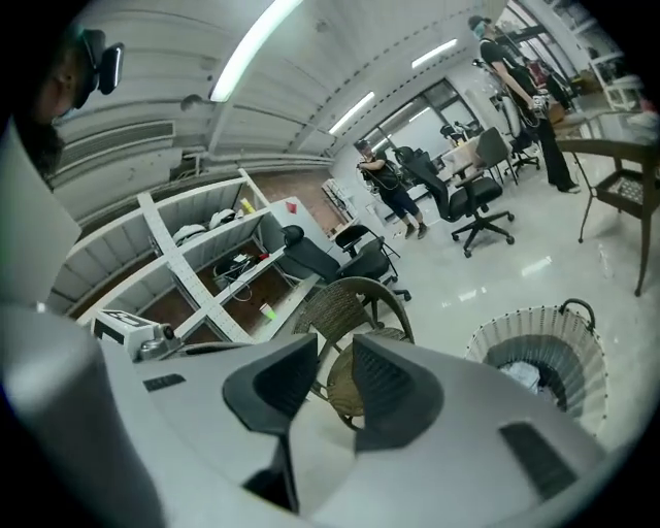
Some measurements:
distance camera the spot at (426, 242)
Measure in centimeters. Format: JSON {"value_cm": 187}
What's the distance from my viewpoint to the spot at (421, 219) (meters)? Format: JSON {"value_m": 2.05}
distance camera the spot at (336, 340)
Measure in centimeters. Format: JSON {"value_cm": 76}
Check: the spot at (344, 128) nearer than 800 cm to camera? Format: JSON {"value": true}
